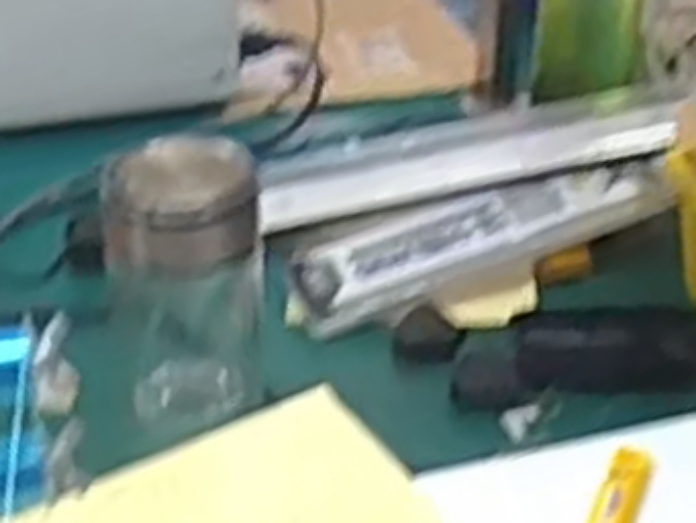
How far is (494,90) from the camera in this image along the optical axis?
1.09 m

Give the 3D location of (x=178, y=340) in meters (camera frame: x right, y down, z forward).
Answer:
(-0.081, 0.038, 0.703)

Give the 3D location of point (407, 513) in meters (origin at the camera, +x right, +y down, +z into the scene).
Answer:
(0.021, 0.088, 0.506)

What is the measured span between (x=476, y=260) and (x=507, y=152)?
0.317ft

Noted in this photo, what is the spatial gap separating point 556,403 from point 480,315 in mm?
73

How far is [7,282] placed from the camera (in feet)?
2.85

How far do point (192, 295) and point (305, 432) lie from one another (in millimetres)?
165

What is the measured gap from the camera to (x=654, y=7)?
0.93m

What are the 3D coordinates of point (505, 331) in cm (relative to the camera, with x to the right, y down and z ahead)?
(8.9, 4.0, 81.5)

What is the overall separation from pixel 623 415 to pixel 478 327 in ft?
0.32

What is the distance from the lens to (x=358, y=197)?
0.93 meters

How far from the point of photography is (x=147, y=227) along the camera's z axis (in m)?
0.63

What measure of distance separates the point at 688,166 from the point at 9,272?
40.2 cm

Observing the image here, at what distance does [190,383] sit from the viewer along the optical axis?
0.71 metres

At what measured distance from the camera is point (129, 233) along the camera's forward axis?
635 mm

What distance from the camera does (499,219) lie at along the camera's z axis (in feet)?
2.84

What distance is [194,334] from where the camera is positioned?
0.70 m
